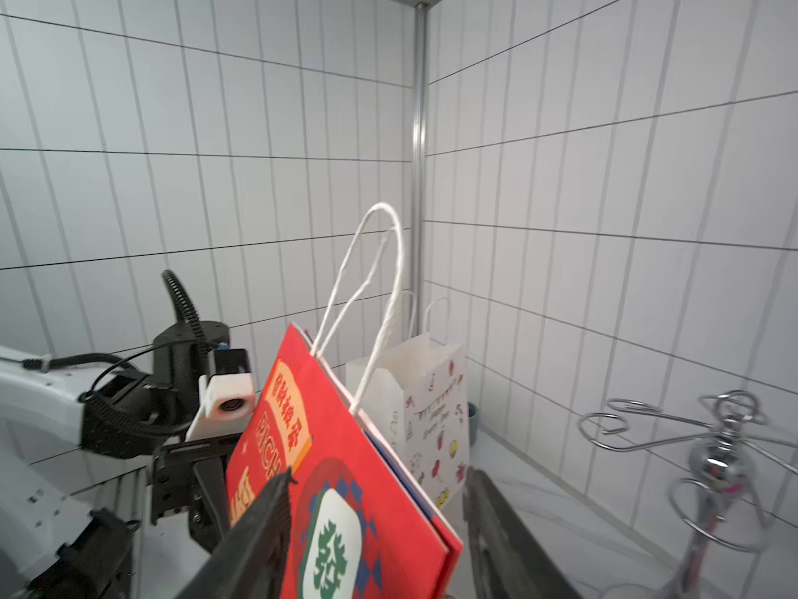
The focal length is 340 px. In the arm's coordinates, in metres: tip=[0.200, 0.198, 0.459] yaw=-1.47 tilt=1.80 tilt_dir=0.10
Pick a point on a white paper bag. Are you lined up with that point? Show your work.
White paper bag: at (423, 409)
Where the gripper would land, going straight down: (376, 553)
Offset right in the picture: about 0.073 m
Offset up in the picture: about 0.386 m
Picture right, in the arm's axes = (cos(yaw), sin(yaw)) = (cos(-1.47), sin(-1.47)) = (0.101, -0.995)
Picture up, in the arm's axes = (-sin(yaw), cos(yaw)) = (0.995, 0.101)
Move = offset right * picture right + offset up * picture up = 0.073 * (0.101, -0.995) + 0.386 * (0.995, 0.101) = (0.391, -0.034) m
Goal = tip + move = (0.200, 0.198) + (0.391, -0.034) = (0.591, 0.164) m
Distance to move = sqrt(0.391^2 + (-0.034)^2) = 0.392 m
Lined up (within 0.02 m)? 0.392 >= 0.02, so no
